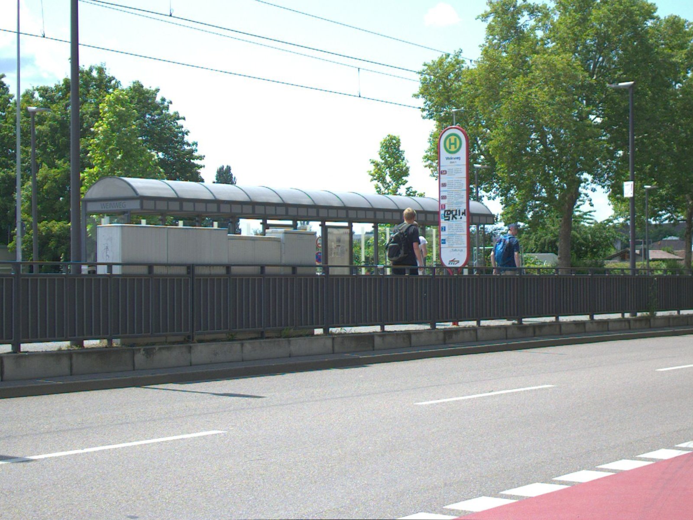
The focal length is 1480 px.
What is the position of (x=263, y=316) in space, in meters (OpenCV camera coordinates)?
(-1.06, 0.72, 18.91)

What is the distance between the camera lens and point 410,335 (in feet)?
70.8

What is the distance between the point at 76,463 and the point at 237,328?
26.5ft

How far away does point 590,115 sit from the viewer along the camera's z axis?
7606cm

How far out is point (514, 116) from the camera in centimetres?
7650

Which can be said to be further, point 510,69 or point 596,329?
point 510,69

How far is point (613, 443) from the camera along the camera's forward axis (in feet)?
38.8

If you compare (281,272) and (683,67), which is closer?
(281,272)

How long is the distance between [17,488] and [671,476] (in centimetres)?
436

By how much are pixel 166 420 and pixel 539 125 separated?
6467 cm

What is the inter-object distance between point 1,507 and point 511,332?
52.8 ft

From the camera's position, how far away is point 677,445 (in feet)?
38.5

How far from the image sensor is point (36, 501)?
889cm

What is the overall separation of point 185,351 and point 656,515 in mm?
9518

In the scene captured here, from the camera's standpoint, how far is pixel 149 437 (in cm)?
1187

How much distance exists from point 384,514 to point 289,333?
10.9 m

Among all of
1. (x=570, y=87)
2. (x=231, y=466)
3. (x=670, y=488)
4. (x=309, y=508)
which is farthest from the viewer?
(x=570, y=87)

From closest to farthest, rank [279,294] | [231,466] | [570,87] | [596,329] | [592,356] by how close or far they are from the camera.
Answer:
[231,466] → [279,294] → [592,356] → [596,329] → [570,87]

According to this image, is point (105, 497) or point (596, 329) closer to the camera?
point (105, 497)

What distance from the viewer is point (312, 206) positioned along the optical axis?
126 feet

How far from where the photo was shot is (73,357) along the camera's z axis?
1593 centimetres

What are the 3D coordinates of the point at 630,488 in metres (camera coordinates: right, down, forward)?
(1.85, 1.47, 9.63)

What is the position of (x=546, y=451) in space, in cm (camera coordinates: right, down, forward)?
(152, 144, 1128)
